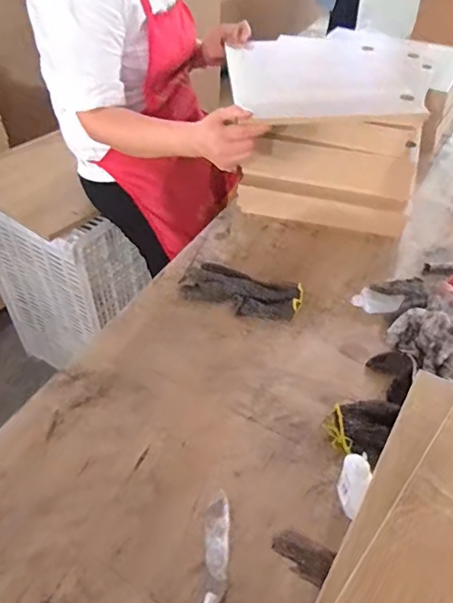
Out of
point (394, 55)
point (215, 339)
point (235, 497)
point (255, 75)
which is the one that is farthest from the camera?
point (394, 55)

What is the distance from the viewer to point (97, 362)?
2.306ft

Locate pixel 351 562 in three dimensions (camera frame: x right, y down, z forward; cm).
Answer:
(7.4, 15.5, 29.1)

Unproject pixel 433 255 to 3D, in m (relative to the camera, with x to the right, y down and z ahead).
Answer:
(0.377, -0.084, 0.878)

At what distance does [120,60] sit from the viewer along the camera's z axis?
36.64 inches

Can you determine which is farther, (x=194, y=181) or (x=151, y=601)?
(x=194, y=181)

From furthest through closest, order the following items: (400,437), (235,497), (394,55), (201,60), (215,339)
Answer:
(201,60), (394,55), (215,339), (235,497), (400,437)

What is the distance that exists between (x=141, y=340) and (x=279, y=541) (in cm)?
34.5

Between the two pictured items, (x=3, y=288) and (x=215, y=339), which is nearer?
(x=215, y=339)

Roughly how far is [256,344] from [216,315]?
0.084 m

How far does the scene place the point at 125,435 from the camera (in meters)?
0.621

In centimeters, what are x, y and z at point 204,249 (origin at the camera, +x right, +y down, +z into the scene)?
(-4.1, -9.8, 90.7)

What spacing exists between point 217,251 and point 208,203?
336 mm

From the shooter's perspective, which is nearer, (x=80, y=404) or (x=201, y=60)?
(x=80, y=404)

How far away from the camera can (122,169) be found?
1102 mm

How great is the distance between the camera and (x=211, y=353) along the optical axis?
717 mm

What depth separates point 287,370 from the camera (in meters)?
0.692

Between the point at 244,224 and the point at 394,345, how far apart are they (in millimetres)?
415

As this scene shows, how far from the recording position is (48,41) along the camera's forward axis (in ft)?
3.106

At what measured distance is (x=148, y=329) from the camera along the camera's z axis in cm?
75.1

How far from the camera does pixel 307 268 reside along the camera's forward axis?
85.8 centimetres

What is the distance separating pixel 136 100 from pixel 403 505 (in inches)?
38.85

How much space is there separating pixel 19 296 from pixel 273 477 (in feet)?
3.915
